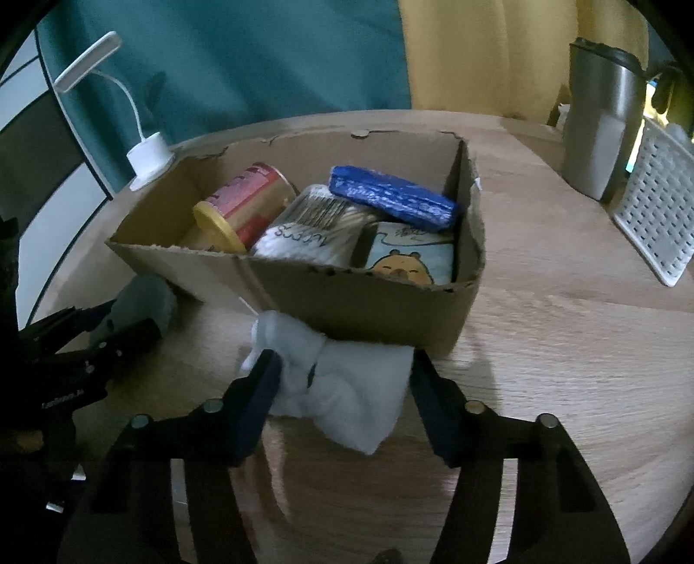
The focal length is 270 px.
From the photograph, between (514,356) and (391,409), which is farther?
(514,356)

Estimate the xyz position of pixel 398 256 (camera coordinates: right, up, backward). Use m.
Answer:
(0.028, 0.014, -0.134)

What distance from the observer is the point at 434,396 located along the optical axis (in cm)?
8.3

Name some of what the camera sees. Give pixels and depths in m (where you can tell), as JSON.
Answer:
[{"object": "steel tumbler", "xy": [603, 126]}, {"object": "cartoon pouch", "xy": [412, 260], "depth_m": 0.132}, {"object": "yellow lid", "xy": [219, 227], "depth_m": 0.152}, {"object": "blue packet", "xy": [391, 198], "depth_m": 0.135}, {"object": "white sock", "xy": [347, 391], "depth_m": 0.102}, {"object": "white perforated basket", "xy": [655, 213]}]

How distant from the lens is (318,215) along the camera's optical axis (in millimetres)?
160

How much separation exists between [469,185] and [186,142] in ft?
2.167

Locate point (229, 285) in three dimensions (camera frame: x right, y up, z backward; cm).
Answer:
(-5.7, -0.1, -12.6)

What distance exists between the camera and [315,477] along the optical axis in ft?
0.346

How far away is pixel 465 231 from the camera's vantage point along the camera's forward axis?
0.104 m

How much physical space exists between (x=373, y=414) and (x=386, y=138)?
0.160 m

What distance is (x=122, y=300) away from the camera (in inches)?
6.15

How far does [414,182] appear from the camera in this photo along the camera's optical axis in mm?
174

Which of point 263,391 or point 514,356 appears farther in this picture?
point 514,356

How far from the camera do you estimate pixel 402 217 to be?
13.9 centimetres

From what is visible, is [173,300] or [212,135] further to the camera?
[212,135]

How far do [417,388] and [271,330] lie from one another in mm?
71

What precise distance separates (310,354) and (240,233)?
9.6 centimetres

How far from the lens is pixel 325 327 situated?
0.130 m
